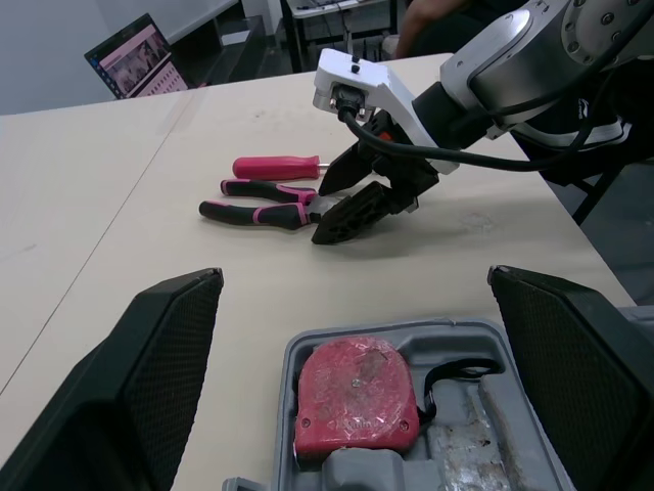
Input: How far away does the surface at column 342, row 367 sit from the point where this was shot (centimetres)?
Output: around 20.6 cm
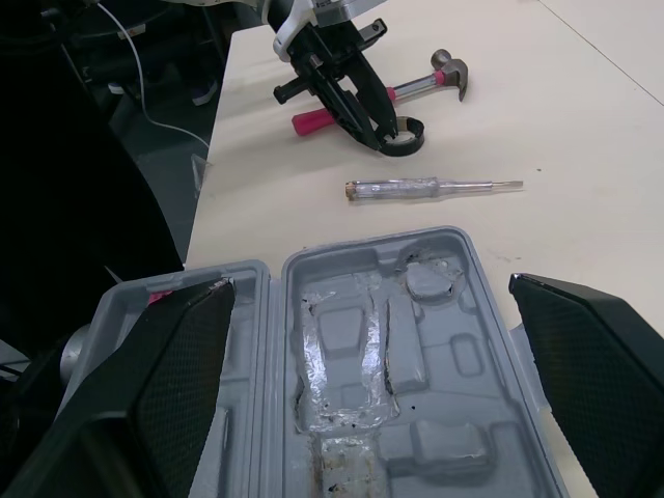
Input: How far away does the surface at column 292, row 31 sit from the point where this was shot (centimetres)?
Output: around 30.0 cm
